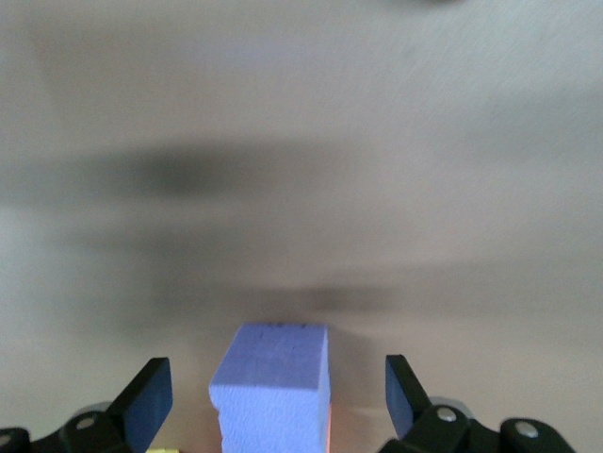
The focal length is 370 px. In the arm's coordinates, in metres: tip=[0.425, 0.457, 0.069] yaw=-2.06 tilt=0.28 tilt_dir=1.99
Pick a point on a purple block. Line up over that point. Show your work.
Purple block: pixel (272, 382)
Going straight down, the gripper lands at: (304, 286)
Gap right in the picture ~ -0.009 m
Gap up in the picture ~ -0.028 m
Picture right, in the arm's axes = (cos(yaw), sin(yaw)) = (cos(-2.06), sin(-2.06)) = (-0.470, -0.883)
Picture up, in the arm's axes = (-sin(yaw), cos(yaw)) = (0.883, -0.470)
Move = gap right * picture right + gap up * picture up = -0.009 * (-0.470, -0.883) + (-0.028) * (0.883, -0.470) = (-0.020, 0.021) m
Target = tip + move = (0.425, 0.457) + (-0.020, 0.021) = (0.405, 0.478) m
Length of the move = sqrt((-0.020)**2 + 0.021**2) = 0.029 m
Lined up before the move (within 0.02 m)? 0.029 >= 0.02, so no
